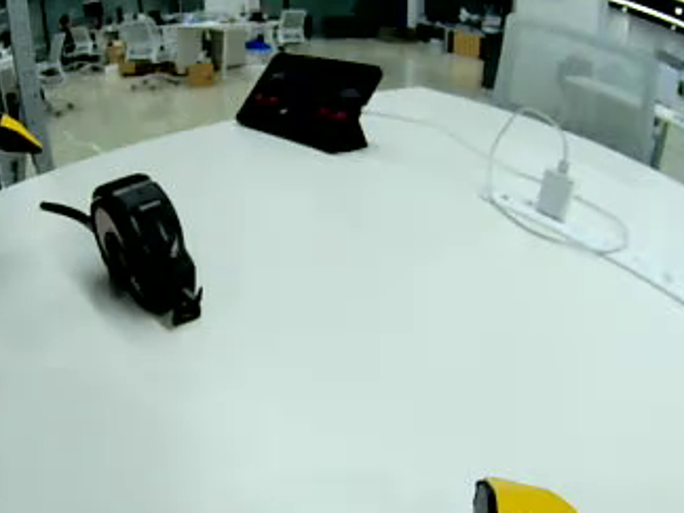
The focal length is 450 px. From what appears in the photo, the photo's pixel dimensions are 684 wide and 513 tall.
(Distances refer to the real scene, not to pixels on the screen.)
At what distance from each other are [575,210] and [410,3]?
238.39 inches

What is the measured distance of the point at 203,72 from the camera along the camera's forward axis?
13.337ft

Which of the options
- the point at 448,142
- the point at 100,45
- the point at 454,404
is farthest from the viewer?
the point at 100,45

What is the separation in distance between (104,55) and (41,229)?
543.3 centimetres

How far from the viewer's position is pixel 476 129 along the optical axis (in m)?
0.772

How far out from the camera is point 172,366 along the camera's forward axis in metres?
0.253

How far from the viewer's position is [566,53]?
0.988 meters

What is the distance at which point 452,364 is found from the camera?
28.3 cm

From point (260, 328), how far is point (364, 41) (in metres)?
5.965

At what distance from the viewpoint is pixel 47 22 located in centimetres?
416.4

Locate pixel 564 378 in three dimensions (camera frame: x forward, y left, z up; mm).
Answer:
(280, -162, -81)

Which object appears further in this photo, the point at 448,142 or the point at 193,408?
the point at 448,142

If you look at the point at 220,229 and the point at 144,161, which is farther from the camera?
the point at 144,161

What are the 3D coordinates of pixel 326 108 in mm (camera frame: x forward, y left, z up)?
(623, 16, 212)

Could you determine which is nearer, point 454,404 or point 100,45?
point 454,404

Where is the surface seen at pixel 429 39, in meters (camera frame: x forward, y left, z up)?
(5.547, -1.352, 2.896)

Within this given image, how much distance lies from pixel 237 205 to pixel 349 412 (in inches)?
10.42

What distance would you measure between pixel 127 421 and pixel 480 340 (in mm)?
235

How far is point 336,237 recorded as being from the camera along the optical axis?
1.316ft

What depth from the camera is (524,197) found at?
533 mm

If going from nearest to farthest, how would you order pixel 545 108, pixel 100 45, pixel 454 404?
pixel 454 404, pixel 545 108, pixel 100 45

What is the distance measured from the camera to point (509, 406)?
25.6 cm

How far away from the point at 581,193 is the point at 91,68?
219.98 inches
